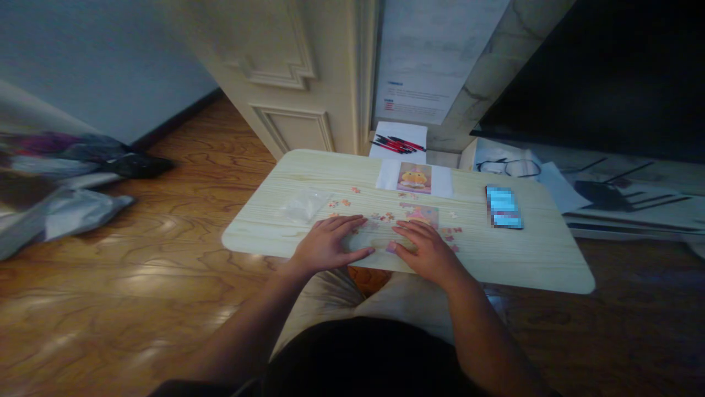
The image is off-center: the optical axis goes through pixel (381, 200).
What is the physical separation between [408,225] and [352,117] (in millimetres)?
670

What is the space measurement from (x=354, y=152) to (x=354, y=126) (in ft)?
0.59

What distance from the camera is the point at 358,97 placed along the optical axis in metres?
0.64

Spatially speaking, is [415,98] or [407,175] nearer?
[407,175]

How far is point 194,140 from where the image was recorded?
4.390 ft

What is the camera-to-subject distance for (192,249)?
37.28 inches

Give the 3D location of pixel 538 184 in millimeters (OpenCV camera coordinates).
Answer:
(487, -64, 540)

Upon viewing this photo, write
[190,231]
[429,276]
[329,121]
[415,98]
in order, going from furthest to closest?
[190,231]
[329,121]
[415,98]
[429,276]

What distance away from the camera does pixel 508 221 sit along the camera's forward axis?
1.371 feet

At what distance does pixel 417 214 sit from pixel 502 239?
0.21 m

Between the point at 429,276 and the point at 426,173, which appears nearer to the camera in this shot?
the point at 429,276

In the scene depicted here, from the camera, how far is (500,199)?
0.47 meters

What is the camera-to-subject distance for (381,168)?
19.93 inches

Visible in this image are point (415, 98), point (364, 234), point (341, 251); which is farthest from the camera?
point (415, 98)

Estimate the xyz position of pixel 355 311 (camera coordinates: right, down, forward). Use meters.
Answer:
(-0.063, 0.354, 0.415)

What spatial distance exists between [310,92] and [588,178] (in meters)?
1.25

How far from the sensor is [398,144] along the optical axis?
67.1cm

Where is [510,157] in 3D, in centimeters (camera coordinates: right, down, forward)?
(59.1, -25.9, 80.2)

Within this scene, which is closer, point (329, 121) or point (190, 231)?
point (329, 121)

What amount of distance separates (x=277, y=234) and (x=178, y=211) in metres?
1.21

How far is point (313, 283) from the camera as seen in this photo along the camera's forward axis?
1.517 feet

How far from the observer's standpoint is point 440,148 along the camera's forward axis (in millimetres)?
912

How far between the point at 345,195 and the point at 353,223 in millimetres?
129
